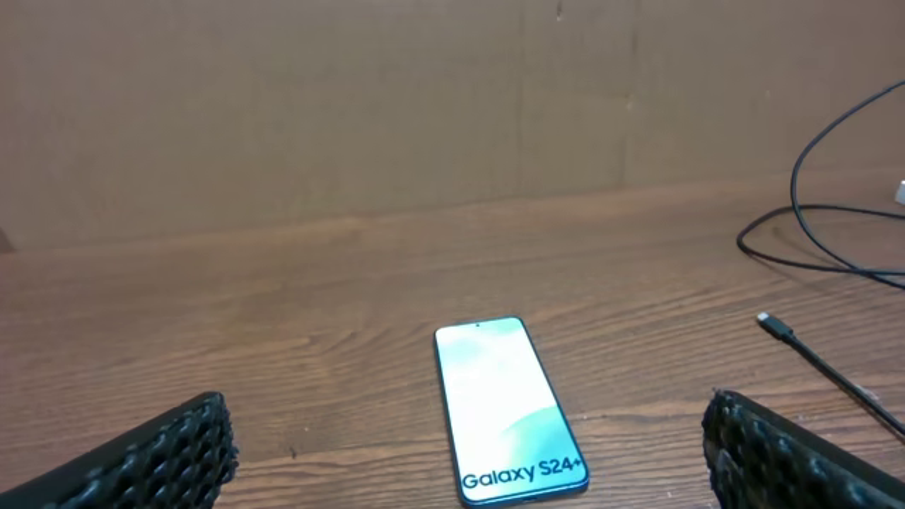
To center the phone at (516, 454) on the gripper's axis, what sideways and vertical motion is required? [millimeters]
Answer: right 38 millimeters and down 156 millimeters
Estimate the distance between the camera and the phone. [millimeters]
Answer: 275 millimeters
